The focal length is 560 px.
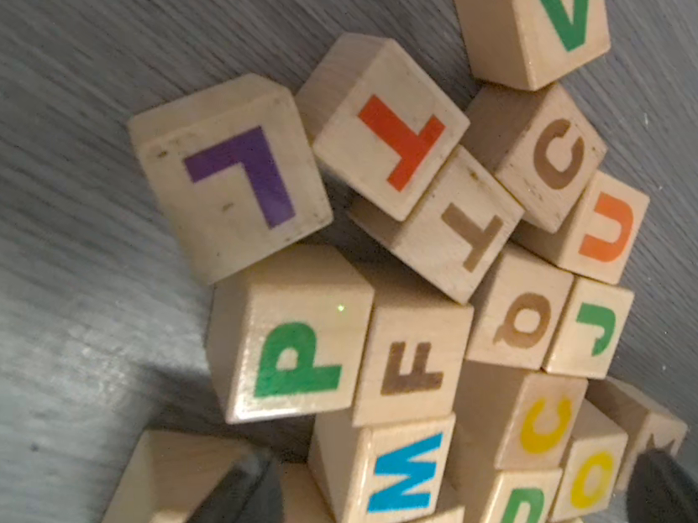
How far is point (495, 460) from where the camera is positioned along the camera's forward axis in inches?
6.83

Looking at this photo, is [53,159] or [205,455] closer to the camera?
[53,159]

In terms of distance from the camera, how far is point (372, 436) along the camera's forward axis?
148 mm

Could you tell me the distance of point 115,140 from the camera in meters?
0.13

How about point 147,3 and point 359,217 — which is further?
point 359,217

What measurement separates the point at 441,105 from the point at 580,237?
63 millimetres

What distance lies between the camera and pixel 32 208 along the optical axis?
129 mm

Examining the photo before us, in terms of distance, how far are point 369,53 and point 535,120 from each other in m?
0.05

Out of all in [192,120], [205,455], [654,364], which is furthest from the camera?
[654,364]

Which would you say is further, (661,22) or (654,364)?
(654,364)

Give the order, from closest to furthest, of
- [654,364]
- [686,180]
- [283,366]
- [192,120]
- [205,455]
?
1. [192,120]
2. [283,366]
3. [205,455]
4. [686,180]
5. [654,364]

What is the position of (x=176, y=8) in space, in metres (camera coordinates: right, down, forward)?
(-0.037, -0.053, 0.124)

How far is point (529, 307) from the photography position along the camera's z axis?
0.518 feet

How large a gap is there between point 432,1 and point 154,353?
11.1 centimetres

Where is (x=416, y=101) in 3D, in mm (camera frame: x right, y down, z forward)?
(16, -34, 123)

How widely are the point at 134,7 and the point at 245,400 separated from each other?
3.20 inches

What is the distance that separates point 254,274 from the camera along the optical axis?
127 millimetres

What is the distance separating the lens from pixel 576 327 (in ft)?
0.56

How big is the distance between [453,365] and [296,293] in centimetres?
5.0

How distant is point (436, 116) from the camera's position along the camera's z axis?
0.13 metres

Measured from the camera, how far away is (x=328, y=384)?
0.14m

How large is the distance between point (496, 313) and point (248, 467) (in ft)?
0.26

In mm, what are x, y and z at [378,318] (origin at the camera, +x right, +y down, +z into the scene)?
(8, 12, 137)
